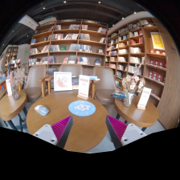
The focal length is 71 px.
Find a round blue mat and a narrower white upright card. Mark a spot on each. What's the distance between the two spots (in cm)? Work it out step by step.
Round blue mat: pixel (82, 108), depth: about 51.0 cm
Narrower white upright card: pixel (83, 86), depth: about 62.8 cm
Offset in the image plane: about 16.6 cm
Depth offset = 62.8 - 51.0 = 11.8 cm
Total distance = sqrt(offset in the image plane^2 + depth offset^2) = sqrt(16.6^2 + 11.8^2) = 20.4 cm
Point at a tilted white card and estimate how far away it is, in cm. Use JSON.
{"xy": [145, 98], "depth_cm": 50.5}
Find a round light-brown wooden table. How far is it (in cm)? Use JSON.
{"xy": [80, 127], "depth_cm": 33.8}
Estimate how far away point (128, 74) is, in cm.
238.0
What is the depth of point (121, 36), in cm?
231.2
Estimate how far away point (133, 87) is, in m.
0.45
